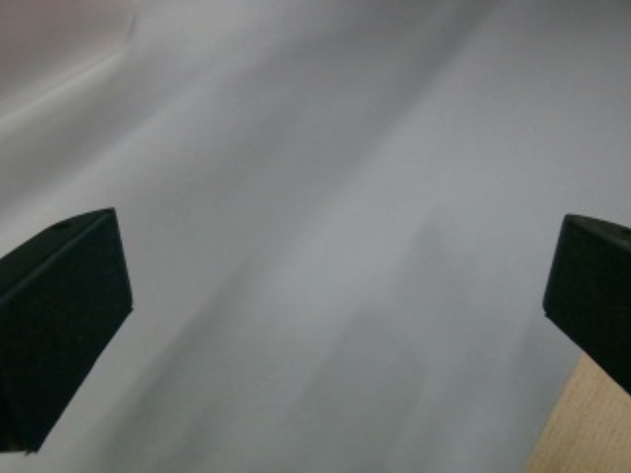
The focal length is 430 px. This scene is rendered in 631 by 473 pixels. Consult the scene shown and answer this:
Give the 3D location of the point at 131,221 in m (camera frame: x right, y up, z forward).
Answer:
(-0.060, 0.005, 0.138)

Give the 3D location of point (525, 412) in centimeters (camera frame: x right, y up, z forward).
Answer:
(5.8, -4.9, 11.8)

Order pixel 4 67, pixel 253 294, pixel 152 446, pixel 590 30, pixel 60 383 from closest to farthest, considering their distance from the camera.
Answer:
1. pixel 60 383
2. pixel 152 446
3. pixel 253 294
4. pixel 4 67
5. pixel 590 30

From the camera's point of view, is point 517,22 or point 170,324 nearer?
point 170,324

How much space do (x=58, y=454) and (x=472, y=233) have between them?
0.14 m

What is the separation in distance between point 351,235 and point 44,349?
0.315ft

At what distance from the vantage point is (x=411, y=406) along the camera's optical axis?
0.12 meters

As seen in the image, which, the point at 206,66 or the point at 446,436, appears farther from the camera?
the point at 206,66

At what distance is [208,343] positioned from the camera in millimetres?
121

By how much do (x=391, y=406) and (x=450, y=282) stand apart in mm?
43

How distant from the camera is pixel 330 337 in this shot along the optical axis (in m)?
0.12

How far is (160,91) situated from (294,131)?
56 millimetres

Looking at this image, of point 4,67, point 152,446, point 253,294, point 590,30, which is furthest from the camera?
point 590,30

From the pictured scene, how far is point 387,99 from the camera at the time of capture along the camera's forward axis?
0.564 feet

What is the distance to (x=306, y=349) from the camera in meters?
0.12

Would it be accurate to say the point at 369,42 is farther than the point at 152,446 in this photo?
Yes

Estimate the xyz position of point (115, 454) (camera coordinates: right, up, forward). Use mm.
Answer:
(-51, -55, 107)

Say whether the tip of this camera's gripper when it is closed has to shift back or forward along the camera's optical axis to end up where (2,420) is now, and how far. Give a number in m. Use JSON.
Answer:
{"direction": "back", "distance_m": 0.057}

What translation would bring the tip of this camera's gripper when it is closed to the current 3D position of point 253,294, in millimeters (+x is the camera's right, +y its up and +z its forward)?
(-27, -16, 17)

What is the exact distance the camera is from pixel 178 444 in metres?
0.11

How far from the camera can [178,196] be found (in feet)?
0.47

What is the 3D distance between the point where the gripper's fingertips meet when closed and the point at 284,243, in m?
0.03

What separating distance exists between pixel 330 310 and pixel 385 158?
6.2 centimetres

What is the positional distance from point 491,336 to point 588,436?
35 millimetres

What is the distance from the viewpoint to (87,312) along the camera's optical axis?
7.2cm

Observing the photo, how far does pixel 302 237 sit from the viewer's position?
5.49 inches

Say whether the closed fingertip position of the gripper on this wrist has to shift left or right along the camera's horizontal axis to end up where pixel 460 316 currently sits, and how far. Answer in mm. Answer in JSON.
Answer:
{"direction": "right", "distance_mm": 36}
